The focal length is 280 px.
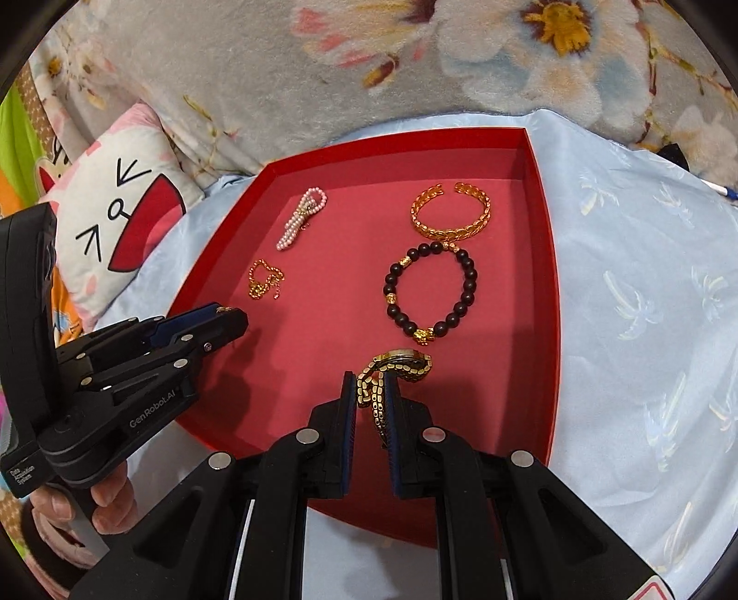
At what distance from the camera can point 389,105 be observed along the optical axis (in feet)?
0.88

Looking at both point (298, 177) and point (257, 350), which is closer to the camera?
point (257, 350)

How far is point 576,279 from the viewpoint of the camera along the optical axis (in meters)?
0.14

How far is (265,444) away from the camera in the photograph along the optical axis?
151mm

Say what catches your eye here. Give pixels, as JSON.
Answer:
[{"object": "dark bead bracelet", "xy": [430, 292]}, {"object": "gold link bracelet", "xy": [396, 369]}]

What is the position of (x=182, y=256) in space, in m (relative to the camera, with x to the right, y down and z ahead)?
(-0.257, -0.074, 0.325)

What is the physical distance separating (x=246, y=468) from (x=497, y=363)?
0.12 m

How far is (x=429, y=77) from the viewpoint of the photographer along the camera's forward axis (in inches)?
8.62

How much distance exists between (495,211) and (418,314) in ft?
0.32

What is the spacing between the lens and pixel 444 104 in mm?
247

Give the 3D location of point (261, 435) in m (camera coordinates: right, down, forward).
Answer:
(-0.067, 0.078, 0.156)

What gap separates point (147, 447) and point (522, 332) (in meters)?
0.30

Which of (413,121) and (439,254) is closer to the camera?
(439,254)

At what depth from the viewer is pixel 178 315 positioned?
0.15 meters

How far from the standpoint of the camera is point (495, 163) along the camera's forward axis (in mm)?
186

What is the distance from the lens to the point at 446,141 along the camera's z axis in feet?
0.61

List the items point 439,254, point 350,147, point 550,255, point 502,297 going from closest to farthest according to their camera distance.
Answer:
point 550,255
point 502,297
point 439,254
point 350,147

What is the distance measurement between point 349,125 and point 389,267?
0.805ft
